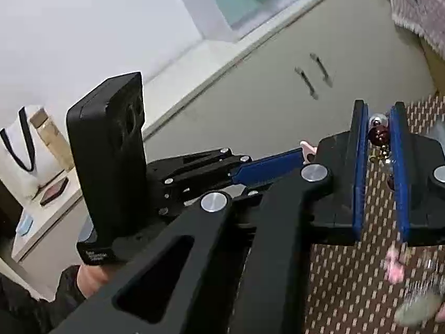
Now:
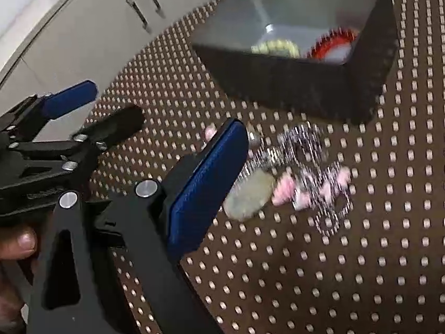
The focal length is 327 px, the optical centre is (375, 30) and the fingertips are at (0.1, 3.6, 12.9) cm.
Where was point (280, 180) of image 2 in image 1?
out of view
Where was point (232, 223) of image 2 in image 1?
[397, 327]
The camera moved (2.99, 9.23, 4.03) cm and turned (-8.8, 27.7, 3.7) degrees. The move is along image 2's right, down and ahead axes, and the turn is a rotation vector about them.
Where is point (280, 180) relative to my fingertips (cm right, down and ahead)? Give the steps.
In image 1: out of view, so can't triangulate
Depth by eye: about 19.6 cm
Right of the camera: about -6.4 cm
Down from the camera: about 10.1 cm
Offset = (right, down, depth) - fingertips = (-6.4, 10.1, 19.6) - (0.1, 3.6, 12.9) = (-6.5, 6.5, 6.7) cm
Would closing now pinch that exact spot? no
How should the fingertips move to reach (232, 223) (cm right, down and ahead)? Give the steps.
In image 1: (397, 327)
Lens distortion: too large to triangulate
Depth by eye: about 17.7 cm
Right of the camera: about -9.7 cm
Down from the camera: about 13.0 cm
Offset = (right, down, depth) - fingertips = (-9.7, 13.0, 17.7) - (0.1, 3.6, 12.9) = (-9.8, 9.4, 4.8) cm
Would closing now pinch that exact spot? no
